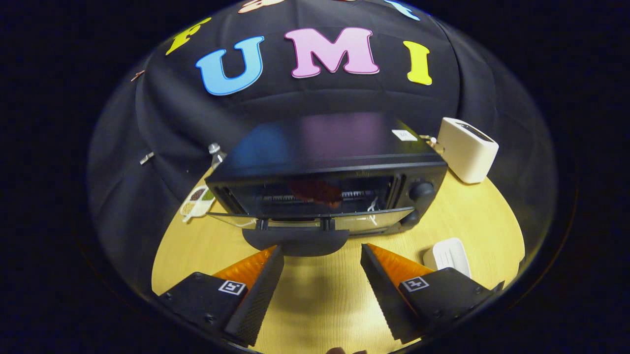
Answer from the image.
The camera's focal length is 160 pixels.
- point (221, 229) depth estimate: 32.7 cm
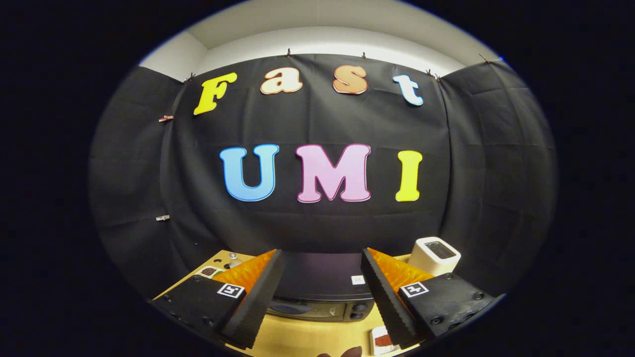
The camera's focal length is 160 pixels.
- point (295, 92) depth estimate: 77.1 cm
